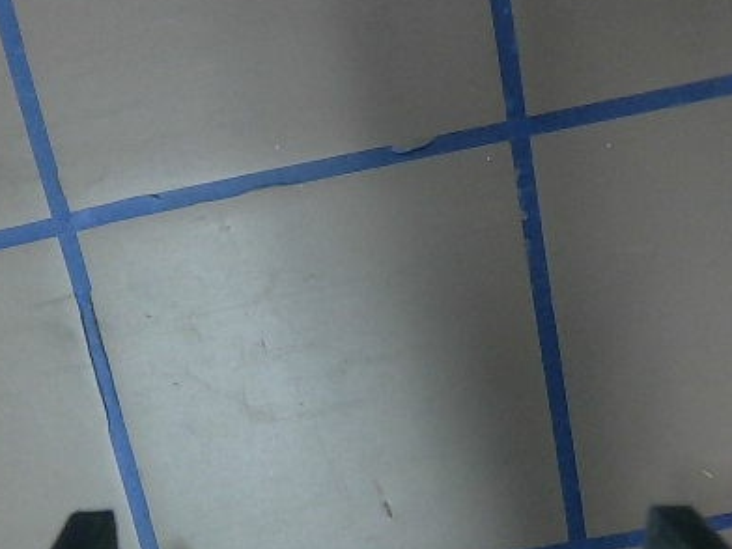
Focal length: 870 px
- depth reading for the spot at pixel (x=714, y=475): 19 inches
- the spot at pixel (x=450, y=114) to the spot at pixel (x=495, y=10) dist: 2 inches
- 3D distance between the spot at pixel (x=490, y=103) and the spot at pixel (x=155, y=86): 7 inches
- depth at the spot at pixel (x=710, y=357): 19 inches
